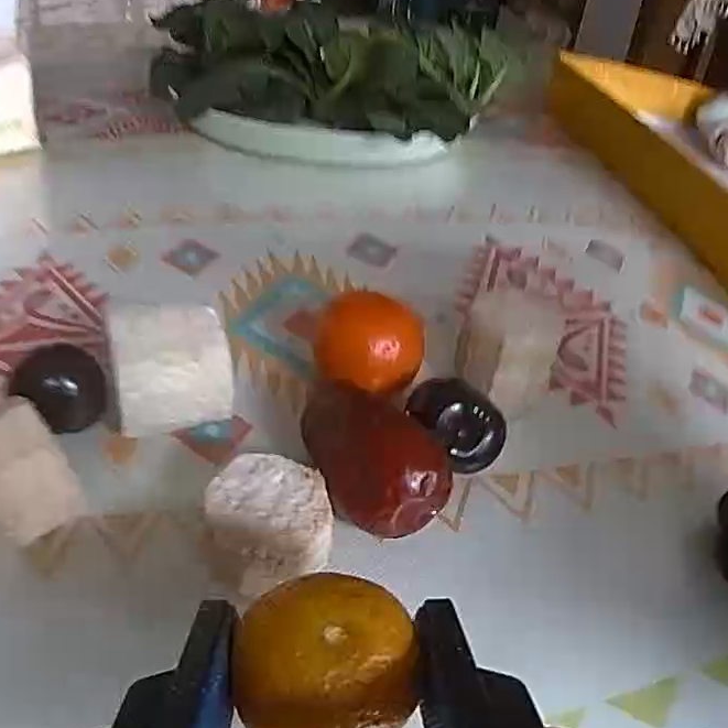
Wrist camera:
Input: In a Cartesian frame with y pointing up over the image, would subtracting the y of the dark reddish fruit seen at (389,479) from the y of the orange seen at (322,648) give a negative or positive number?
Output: negative
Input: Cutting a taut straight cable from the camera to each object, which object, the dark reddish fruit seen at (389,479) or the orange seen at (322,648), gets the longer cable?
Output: the dark reddish fruit
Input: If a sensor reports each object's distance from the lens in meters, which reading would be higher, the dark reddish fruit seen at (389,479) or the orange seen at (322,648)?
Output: the dark reddish fruit
